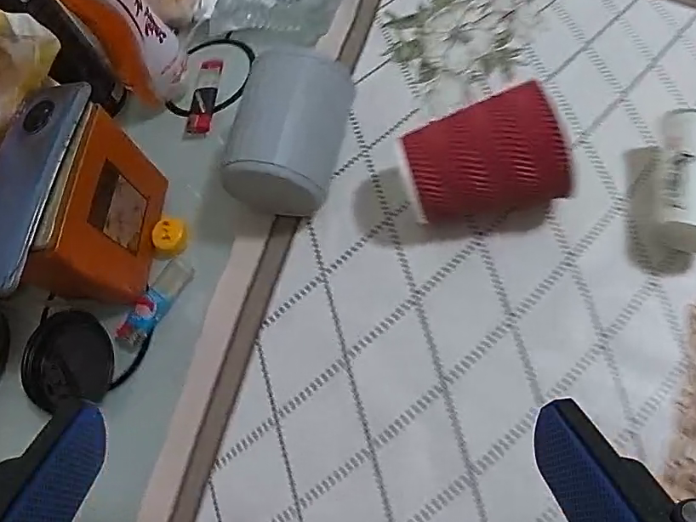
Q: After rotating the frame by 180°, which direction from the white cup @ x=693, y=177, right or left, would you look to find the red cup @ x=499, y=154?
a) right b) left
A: a) right
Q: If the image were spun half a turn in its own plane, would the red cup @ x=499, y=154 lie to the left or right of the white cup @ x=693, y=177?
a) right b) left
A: a) right
